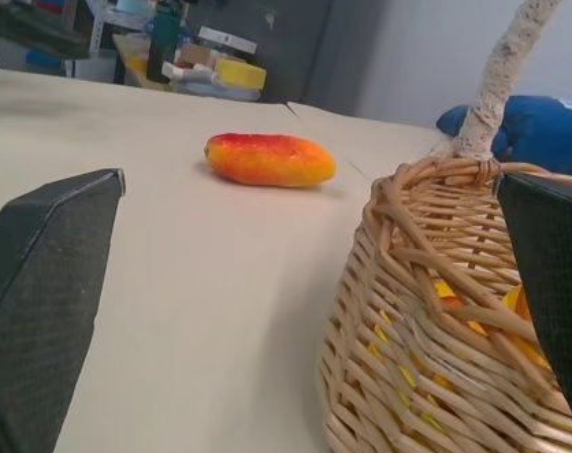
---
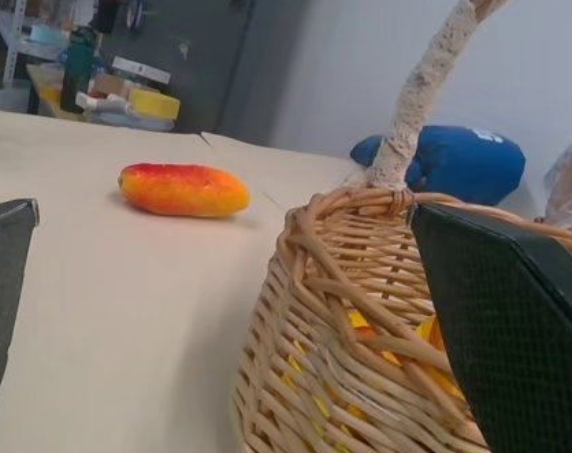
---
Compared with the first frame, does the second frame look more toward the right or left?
Right
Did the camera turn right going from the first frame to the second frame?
Yes
